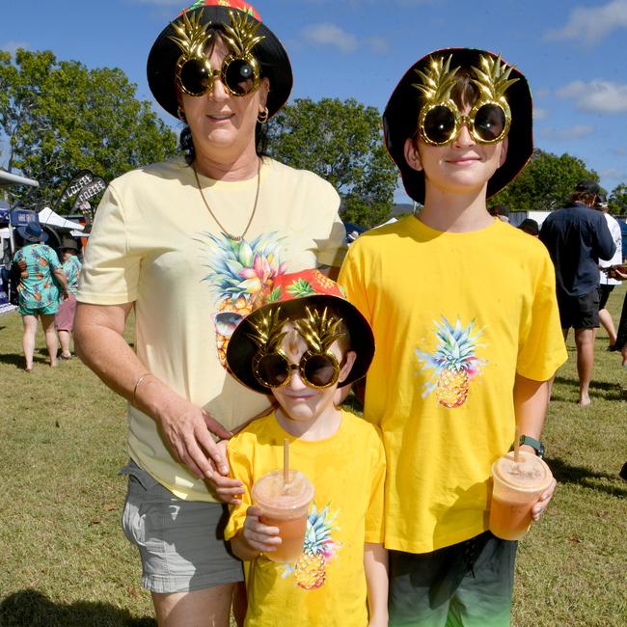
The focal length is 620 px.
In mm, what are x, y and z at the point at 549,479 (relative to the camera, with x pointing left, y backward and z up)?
(-656, -1725, -463)

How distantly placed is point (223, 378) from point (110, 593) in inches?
90.0

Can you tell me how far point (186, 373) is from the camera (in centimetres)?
185

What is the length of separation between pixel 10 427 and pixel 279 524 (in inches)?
222

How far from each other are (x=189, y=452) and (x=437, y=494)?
0.74 m

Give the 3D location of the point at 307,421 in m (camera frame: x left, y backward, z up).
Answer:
(0.02, -1.86, -0.32)

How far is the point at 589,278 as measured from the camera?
670 cm

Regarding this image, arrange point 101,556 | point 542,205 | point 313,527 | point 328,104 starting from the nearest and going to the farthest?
point 313,527
point 101,556
point 328,104
point 542,205

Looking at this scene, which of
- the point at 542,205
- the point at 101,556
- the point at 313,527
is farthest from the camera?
the point at 542,205

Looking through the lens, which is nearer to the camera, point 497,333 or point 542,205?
point 497,333

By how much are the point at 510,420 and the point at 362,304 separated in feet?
1.91

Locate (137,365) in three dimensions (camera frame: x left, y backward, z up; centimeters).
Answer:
(51, -180, -15)

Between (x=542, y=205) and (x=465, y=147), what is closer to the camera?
(x=465, y=147)

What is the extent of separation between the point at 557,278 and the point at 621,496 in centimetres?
283

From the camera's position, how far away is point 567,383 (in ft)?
26.5

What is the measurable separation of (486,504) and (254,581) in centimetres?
74

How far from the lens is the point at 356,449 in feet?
6.04

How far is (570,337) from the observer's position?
39.7 feet

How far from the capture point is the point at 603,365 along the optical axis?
30.0ft

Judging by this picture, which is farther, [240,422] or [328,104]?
[328,104]

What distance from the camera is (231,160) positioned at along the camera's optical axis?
6.41 ft

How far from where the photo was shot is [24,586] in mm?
3570

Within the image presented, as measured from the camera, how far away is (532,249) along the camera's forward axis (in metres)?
1.89
